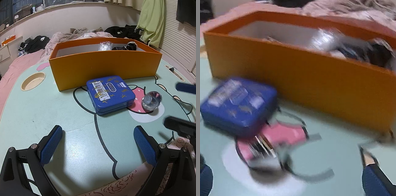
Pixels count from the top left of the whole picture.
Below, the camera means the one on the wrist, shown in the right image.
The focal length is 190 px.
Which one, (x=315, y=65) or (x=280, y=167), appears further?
(x=315, y=65)

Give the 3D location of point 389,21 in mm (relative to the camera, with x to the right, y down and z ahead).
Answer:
(313, -262, 551)

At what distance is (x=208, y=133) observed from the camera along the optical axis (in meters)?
0.164

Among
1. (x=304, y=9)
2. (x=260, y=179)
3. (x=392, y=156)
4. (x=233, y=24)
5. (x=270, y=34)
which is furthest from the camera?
(x=304, y=9)

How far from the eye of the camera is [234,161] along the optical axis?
142 millimetres

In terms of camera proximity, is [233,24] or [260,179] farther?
[233,24]

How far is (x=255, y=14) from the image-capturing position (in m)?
0.286

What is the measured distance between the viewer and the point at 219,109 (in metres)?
0.162

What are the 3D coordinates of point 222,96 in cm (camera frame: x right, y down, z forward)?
(-7.4, -0.2, 17.6)

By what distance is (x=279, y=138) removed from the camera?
0.166 m

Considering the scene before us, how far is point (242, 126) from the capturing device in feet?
0.497

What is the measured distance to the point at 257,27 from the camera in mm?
301

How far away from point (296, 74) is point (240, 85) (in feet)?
0.194

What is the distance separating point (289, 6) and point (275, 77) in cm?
120.5

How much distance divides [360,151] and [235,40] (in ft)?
0.544

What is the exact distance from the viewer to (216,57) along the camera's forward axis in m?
0.216

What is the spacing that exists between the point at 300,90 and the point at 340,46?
4.06 inches

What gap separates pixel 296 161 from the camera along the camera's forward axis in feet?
0.484

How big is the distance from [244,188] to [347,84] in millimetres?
120

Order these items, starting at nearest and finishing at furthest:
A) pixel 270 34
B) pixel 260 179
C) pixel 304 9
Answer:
pixel 260 179
pixel 270 34
pixel 304 9

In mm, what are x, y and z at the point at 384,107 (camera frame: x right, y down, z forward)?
(78, 7, 158)

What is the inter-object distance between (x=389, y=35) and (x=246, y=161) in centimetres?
23.2

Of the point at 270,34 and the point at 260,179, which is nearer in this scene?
the point at 260,179
